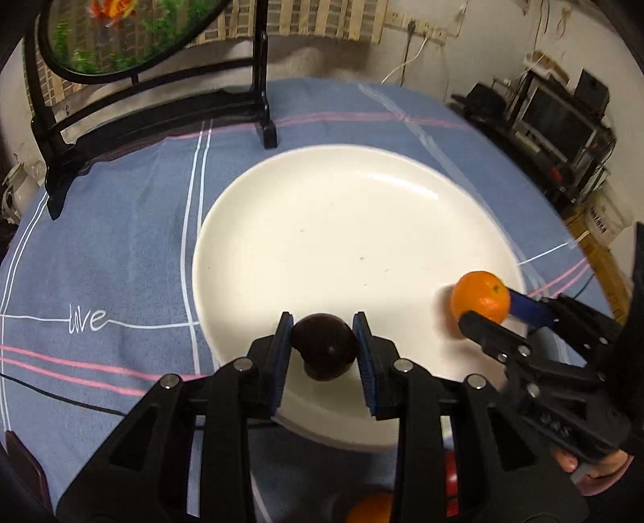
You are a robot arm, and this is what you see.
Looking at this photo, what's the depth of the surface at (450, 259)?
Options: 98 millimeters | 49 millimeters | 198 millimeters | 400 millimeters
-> 198 millimeters
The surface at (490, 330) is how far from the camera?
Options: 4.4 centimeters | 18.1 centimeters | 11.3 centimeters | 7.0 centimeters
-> 11.3 centimeters
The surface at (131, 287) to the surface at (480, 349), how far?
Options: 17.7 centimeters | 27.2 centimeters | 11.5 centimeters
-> 27.2 centimeters
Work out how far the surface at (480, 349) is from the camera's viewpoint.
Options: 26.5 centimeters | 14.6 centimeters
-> 14.6 centimeters
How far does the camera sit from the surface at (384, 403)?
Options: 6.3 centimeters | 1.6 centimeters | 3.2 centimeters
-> 6.3 centimeters
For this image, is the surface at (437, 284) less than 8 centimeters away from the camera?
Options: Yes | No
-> No
